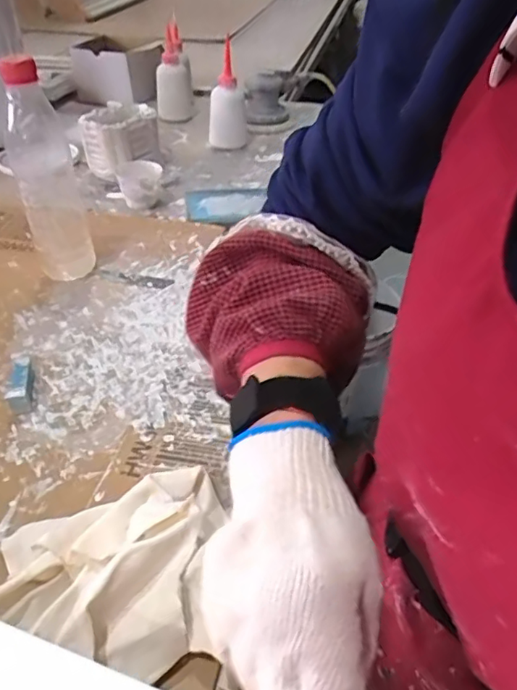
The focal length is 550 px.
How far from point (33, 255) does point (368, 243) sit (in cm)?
46.9

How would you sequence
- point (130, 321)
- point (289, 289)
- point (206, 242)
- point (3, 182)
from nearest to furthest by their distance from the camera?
1. point (289, 289)
2. point (130, 321)
3. point (206, 242)
4. point (3, 182)

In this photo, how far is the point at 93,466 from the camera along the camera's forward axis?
428 mm

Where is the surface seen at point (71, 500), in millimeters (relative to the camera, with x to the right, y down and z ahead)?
(-136, 113, 403)

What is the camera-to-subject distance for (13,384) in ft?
1.548

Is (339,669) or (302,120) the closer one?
(339,669)

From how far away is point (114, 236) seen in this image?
67.4cm

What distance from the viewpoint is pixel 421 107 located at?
0.718 ft

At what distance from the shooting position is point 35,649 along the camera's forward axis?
0.251 m

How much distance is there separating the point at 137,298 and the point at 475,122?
454 millimetres

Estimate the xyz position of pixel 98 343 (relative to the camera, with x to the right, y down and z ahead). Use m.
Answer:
(-0.157, -0.002, 0.543)

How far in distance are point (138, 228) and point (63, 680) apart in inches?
21.85

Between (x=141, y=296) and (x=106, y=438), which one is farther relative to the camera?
(x=141, y=296)

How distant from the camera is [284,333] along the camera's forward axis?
0.309m

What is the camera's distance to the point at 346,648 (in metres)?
0.209

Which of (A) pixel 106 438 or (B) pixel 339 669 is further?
(A) pixel 106 438

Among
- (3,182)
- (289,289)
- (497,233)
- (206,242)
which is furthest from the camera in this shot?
(3,182)

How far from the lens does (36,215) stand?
56.7cm

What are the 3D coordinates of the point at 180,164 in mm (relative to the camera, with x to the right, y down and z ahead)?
(-127, -293, 902)

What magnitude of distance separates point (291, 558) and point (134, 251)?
51.0 centimetres

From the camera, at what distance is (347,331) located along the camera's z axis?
31.9cm

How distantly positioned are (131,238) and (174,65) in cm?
50.9

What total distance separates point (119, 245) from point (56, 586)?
0.427m
